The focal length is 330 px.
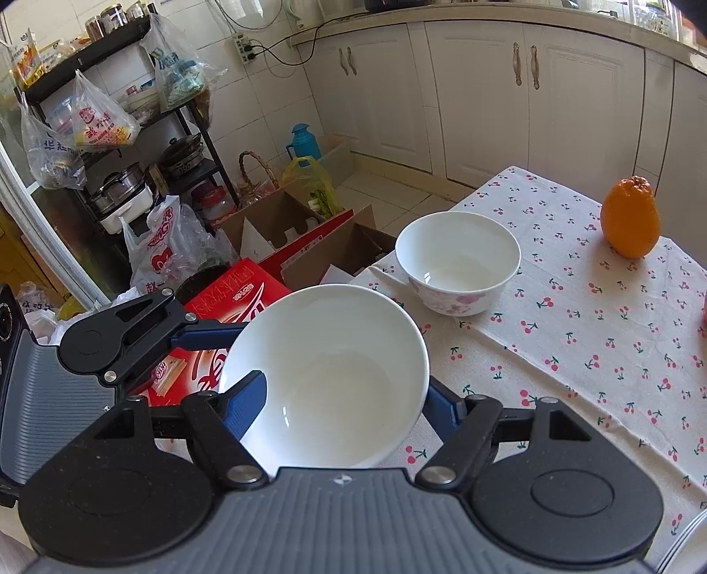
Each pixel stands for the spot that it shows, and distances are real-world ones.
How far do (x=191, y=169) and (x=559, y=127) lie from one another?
4.593 feet

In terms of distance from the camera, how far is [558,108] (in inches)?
26.90

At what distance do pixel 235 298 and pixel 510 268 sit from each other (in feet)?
1.598

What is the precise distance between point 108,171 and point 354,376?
1.588 meters

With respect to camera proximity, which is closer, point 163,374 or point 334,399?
point 334,399

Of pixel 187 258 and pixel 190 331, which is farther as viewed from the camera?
pixel 187 258

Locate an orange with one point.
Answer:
[630, 223]

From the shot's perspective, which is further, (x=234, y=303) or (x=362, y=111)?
(x=362, y=111)

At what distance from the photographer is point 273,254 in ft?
2.498

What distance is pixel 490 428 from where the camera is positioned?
0.236 ft

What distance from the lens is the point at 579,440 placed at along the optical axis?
0.064 meters

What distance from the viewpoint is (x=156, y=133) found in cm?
119.8

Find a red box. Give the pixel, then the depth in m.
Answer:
(230, 305), 0.589 m

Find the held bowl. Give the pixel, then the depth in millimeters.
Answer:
(327, 375), 167 millimeters

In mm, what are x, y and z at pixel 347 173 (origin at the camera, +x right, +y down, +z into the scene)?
(27, -691, 1665)

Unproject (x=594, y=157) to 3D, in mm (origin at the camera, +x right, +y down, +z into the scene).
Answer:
(740, -429, 684)

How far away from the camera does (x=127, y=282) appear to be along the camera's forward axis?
1.164m

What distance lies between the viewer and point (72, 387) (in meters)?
0.122

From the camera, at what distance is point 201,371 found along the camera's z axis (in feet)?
1.625

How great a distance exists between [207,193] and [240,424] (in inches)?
57.17
